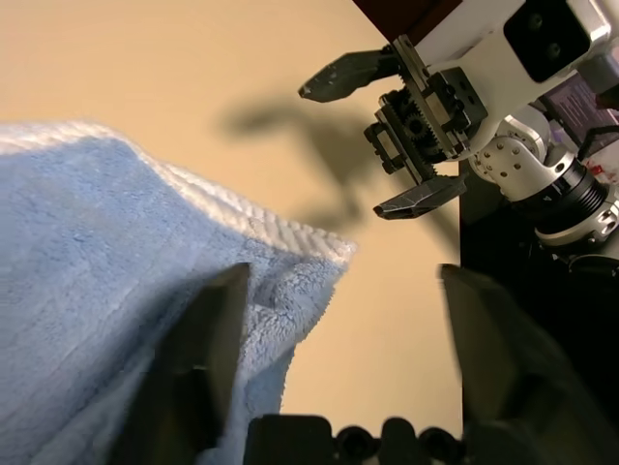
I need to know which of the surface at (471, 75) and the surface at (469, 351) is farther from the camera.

The surface at (471, 75).

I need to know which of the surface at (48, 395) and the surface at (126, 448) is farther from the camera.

The surface at (48, 395).

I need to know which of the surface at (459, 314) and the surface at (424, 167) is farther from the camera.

The surface at (424, 167).

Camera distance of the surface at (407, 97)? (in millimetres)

257 mm.

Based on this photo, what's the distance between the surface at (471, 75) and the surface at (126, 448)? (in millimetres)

267 mm.

